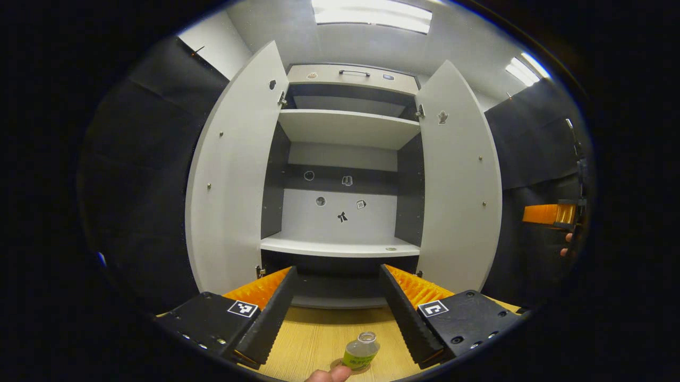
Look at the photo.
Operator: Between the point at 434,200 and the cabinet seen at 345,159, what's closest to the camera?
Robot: the point at 434,200
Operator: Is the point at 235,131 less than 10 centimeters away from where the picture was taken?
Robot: nope
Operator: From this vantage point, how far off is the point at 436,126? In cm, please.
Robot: about 39.0 centimeters
